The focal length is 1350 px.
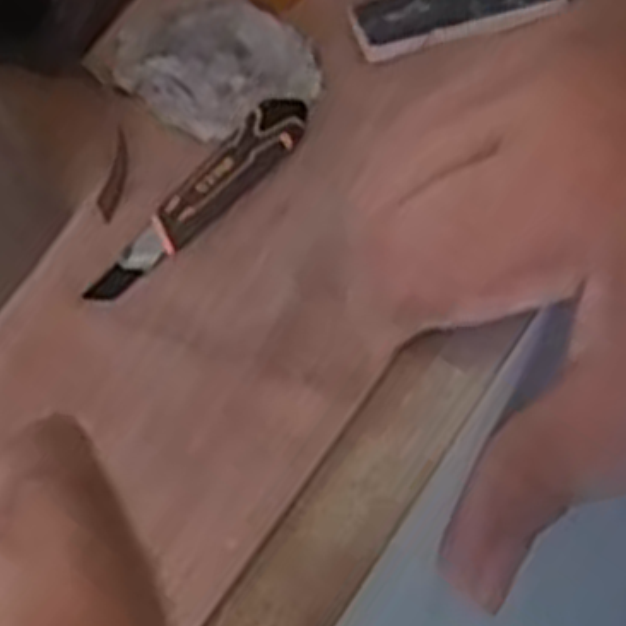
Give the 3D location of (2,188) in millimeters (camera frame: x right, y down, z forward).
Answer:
(-230, -92, 997)

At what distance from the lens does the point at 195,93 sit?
111.8cm

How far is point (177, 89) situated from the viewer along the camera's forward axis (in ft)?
3.682

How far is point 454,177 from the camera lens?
0.831 ft

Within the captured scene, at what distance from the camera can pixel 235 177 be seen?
1046 millimetres

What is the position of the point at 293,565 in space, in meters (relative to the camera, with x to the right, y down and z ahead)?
(-0.004, 0.045, 0.241)

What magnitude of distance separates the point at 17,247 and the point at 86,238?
5.5cm

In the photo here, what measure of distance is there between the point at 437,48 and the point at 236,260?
262mm

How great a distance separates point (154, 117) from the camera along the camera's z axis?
3.665 feet

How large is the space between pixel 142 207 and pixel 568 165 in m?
0.837

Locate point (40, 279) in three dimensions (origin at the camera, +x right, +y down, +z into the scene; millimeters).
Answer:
(-207, -25, 1022)

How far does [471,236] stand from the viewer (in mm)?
247

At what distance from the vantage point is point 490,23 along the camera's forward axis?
112.7 cm

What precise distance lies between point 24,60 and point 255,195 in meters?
0.268

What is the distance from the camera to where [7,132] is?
99.8cm

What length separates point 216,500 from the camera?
0.869m

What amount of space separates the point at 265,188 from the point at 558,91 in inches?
32.23
